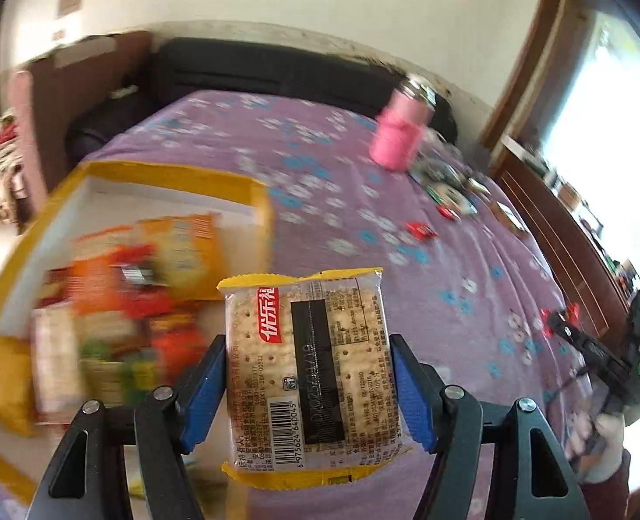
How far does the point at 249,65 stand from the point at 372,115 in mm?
741

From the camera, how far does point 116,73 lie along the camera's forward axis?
0.87m

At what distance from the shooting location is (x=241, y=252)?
0.800 ft

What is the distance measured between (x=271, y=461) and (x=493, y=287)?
380 millimetres

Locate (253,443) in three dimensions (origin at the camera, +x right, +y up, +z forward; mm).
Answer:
(-24, -66, 80)

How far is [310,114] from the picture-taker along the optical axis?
1.844ft

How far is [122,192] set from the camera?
0.24 meters

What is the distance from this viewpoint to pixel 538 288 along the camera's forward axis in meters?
0.37

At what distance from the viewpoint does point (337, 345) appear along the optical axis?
10.1cm

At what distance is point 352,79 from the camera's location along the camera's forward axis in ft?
4.08

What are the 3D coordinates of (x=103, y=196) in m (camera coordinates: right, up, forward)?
(-0.247, 0.076, 0.230)

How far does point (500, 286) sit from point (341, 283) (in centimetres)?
35.1

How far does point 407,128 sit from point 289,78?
1.13m

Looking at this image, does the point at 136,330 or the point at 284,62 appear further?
the point at 284,62

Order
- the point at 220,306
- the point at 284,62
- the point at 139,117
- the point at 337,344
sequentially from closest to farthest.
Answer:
1. the point at 337,344
2. the point at 220,306
3. the point at 139,117
4. the point at 284,62

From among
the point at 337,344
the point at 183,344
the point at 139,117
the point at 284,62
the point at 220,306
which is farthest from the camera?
the point at 284,62

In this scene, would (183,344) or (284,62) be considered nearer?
(183,344)

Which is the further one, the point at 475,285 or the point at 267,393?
the point at 475,285

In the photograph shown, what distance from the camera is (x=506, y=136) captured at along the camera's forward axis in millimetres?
1125

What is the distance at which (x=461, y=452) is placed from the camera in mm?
47

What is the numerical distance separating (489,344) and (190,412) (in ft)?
1.04

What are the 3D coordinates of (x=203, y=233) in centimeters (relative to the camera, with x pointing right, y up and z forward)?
(-10.3, 2.4, 22.3)

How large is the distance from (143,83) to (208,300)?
1.65 meters
